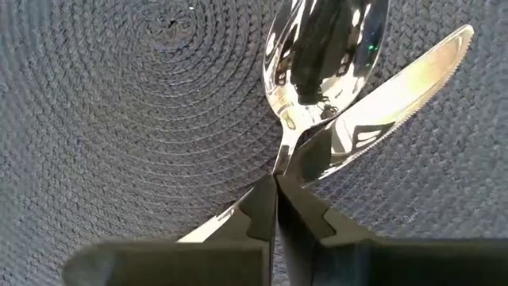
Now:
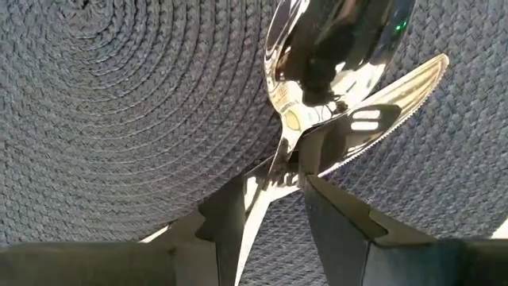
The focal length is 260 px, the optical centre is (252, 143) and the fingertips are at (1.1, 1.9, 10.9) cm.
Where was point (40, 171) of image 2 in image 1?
[104, 167]
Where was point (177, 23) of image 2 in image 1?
[251, 45]
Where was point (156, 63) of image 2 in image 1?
[227, 78]
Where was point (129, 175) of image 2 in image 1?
[187, 177]
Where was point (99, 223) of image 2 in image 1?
[150, 221]
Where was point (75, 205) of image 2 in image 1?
[131, 202]
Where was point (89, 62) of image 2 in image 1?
[166, 73]
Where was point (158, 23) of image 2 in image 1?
[233, 44]
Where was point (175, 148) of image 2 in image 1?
[233, 155]
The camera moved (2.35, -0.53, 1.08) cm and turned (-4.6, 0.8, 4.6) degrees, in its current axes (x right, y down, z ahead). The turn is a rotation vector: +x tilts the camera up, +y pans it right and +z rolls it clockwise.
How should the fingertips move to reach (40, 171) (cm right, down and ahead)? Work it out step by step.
Match in image 1: (104, 167)
Lens distortion: small
Without the rotation = (104, 167) rotated by (4.6, -0.8, -4.6) degrees = (102, 158)
Disparity in x = 102 - 40 = 62 px
Pixels from centre = 102 - 252 = -150 px
Depth = (focal length * move right - pixels from centre * move ahead) / disparity = (260 * 2.35 - (-150) * 1.08) / 62 = (611 - (-162)) / 62 = 773 / 62 = 12.5 cm
Right of the camera ~ -10.4 cm
Down from the camera ~ 1.3 cm
Offset = (right, down, depth) - fingertips = (-10.4, 1.3, 12.5) - (1.1, 1.9, 10.9) = (-11.5, -0.6, 1.6) cm
Between the fingers? no
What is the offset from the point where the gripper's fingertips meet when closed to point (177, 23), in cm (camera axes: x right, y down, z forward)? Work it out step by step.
Match in image 1: (251, 45)
Lens distortion: small
Without the rotation = (251, 45) rotated by (4.6, -0.8, -4.6) degrees = (238, 21)
Disparity in x = 238 - 177 = 61 px
Pixels from centre = 238 - 252 = -14 px
Depth = (focal length * move right - pixels from centre * move ahead) / disparity = (260 * 2.35 - (-14) * 1.08) / 61 = (611 - (-15.12)) / 61 = 626.12 / 61 = 10.3 cm
Right of the camera = (x - centre x) * depth / focal length = (177 - 252) * 10.3 / 260 = -3.0 cm
Down from the camera = (y - centre y) * depth / focal length = (23 - 143) * 10.3 / 260 = -4.8 cm
Offset = (right, down, depth) - fingertips = (-3.0, -4.8, 10.3) - (1.1, 1.9, 10.9) = (-4.1, -6.7, -0.6) cm
Between the fingers? no
